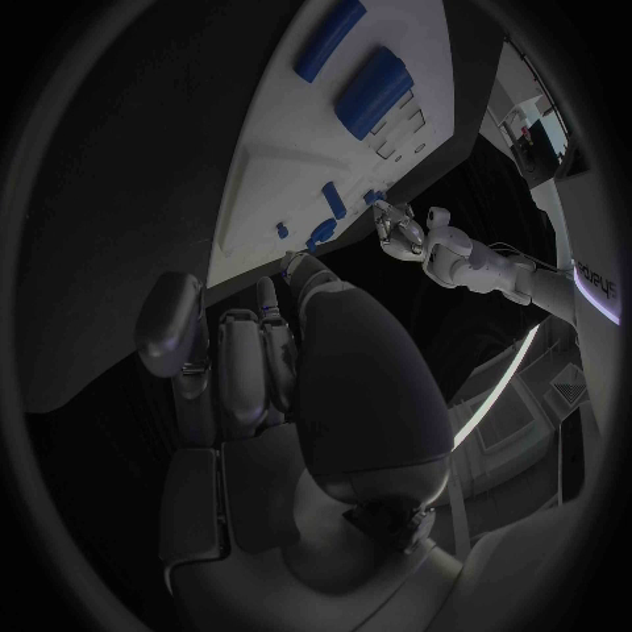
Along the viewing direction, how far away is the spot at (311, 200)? Approximately 206 mm.
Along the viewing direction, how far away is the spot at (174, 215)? Approximately 113 mm.
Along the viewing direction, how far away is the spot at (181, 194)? Approximately 102 mm.
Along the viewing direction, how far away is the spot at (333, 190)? Approximately 189 mm.
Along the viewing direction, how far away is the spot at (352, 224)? Approximately 479 mm.
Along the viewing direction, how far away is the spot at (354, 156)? Approximately 183 mm.
